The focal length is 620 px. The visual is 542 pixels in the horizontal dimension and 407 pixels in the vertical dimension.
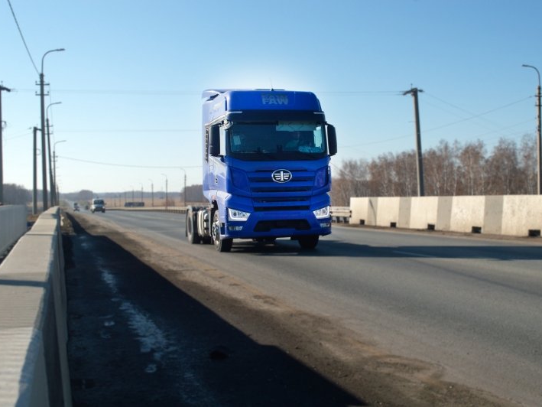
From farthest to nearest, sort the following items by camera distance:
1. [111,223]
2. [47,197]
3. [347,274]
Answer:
[47,197] > [111,223] > [347,274]

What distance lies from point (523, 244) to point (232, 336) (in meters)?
14.4

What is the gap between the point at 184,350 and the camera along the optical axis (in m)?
6.69

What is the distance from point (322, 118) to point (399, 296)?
23.7ft

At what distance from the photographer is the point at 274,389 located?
209 inches

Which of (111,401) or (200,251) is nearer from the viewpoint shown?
(111,401)

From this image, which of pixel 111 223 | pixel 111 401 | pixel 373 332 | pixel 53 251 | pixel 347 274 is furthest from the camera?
pixel 111 223

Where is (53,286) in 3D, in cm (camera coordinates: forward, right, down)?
(567, -196, 75)

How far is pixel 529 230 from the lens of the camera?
22047 millimetres

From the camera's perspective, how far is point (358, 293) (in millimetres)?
10098

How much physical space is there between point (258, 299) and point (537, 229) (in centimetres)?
1536

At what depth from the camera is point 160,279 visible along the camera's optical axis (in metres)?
12.1

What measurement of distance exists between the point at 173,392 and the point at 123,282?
22.6 ft

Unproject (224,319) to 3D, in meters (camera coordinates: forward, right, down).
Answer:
(8.24, -0.61, 1.52)

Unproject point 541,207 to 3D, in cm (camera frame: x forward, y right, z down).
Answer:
(2160, 944, 15)

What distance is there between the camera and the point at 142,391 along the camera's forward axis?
5.34 meters

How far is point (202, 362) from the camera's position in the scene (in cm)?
620

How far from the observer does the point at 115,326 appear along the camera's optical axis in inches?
314

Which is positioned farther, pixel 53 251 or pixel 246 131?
pixel 246 131

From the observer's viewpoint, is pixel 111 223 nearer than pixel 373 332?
No

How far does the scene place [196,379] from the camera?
5.65 metres

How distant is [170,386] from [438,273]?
785 cm

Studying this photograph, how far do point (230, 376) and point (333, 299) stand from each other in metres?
4.11
